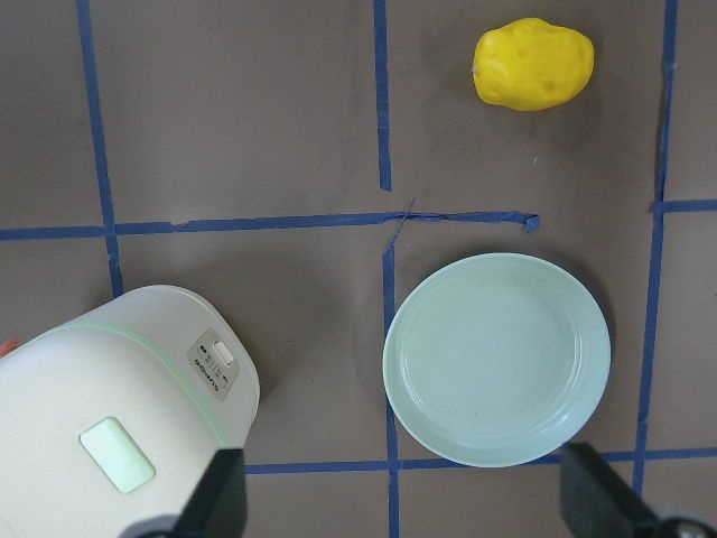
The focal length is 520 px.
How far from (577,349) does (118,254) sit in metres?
0.422

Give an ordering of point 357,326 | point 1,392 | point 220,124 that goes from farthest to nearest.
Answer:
point 357,326, point 220,124, point 1,392

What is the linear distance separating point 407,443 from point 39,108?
0.443m

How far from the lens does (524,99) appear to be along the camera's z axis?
1.282 feet

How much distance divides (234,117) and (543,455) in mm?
425

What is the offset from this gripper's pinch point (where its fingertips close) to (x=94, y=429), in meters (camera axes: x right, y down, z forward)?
(-0.166, 0.034, 0.136)

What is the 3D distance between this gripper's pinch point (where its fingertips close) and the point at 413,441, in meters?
0.358

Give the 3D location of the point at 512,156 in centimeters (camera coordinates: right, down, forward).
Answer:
(12.6, -9.4, 44.4)

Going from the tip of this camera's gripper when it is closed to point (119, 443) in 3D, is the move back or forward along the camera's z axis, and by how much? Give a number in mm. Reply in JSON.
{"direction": "forward", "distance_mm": 138}

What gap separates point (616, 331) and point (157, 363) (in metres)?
0.392

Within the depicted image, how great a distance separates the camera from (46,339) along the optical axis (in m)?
0.309

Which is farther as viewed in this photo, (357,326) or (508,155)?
(357,326)

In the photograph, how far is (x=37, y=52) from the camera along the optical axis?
0.427 metres

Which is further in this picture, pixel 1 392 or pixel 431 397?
pixel 431 397

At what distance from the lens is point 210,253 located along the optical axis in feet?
1.517

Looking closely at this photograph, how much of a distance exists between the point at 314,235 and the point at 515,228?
0.178 m

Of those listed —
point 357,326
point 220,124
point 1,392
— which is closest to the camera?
point 1,392

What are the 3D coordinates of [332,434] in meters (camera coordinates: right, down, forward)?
(-0.032, 0.162, 0.497)

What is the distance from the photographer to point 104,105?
436 mm

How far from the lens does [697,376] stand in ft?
1.589

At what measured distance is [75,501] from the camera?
0.996 feet

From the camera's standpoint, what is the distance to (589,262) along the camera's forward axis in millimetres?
463

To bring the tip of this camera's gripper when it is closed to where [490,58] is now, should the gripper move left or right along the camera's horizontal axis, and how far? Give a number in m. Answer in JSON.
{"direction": "right", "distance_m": 0.082}

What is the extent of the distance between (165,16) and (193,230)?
17.7 centimetres

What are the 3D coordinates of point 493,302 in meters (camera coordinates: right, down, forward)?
(0.114, 0.033, 0.462)

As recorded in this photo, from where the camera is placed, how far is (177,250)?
462mm
